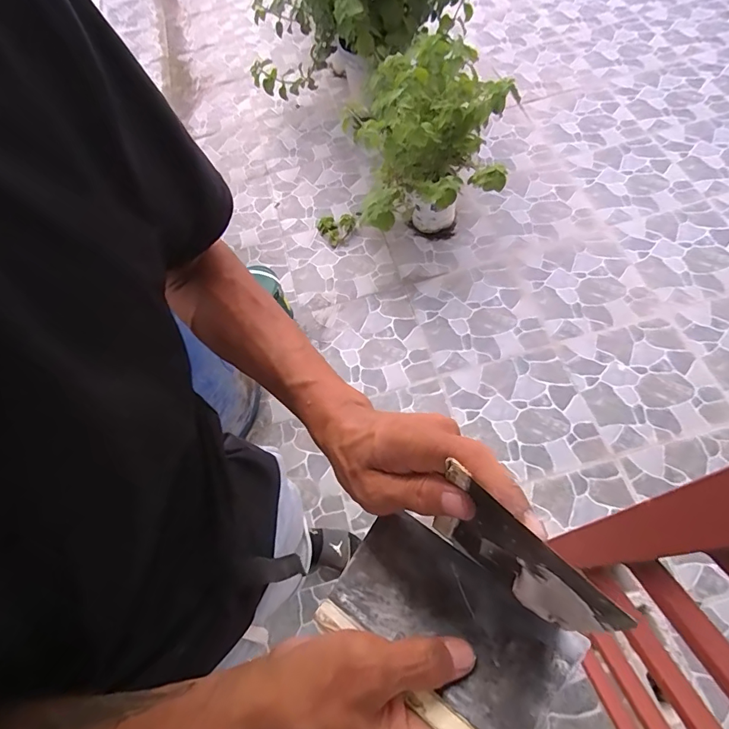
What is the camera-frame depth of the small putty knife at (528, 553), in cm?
23.2
